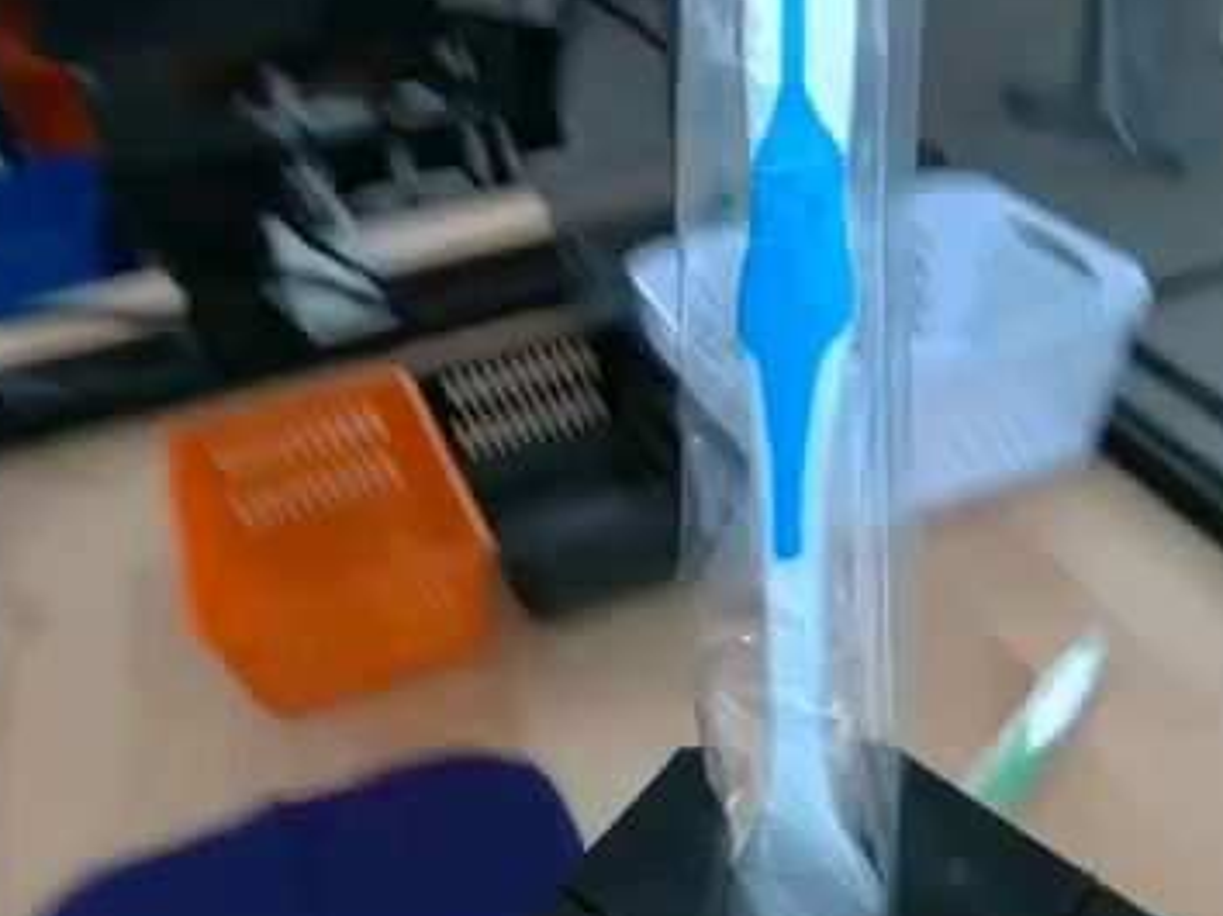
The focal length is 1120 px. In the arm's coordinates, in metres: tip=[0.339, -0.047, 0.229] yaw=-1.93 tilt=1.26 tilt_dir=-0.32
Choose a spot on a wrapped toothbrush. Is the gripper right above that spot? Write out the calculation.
Wrapped toothbrush: pixel (779, 423)
Spot straight below the gripper: (779, 790)
Offset right in the image ≈ 0.003 m
Offset up in the image ≈ 0.012 m
Image right, in the arm's axes = (cos(yaw), sin(yaw)) = (cos(-1.93), sin(-1.93)) = (-0.352, -0.936)
Image up, in the arm's axes = (-sin(yaw), cos(yaw)) = (0.936, -0.352)
Move = offset right × image right + offset up × image up = 0.003 × (-0.352, -0.936) + 0.012 × (0.936, -0.352) = (0.010, -0.007) m
New position = tip + move = (0.339, -0.047) + (0.010, -0.007) = (0.349, -0.054) m
Length of the move = √(0.010² + (-0.007)²) = 0.012 m
Lined up (within 0.02 m)? 0.012 < 0.02, so yes
